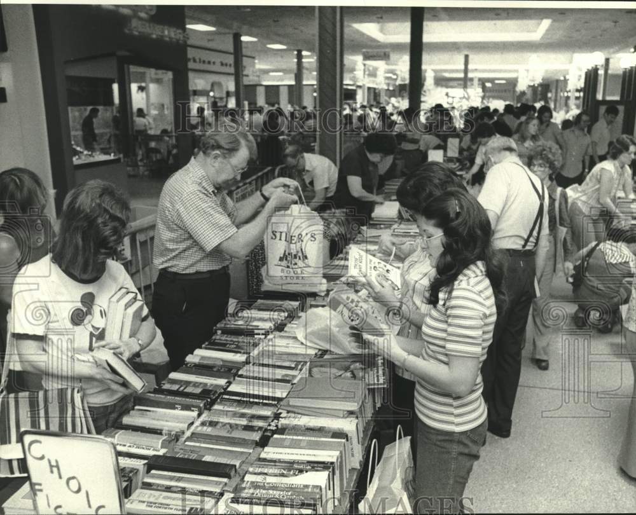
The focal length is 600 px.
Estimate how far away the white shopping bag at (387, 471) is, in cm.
197.8
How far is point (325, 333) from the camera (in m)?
2.426
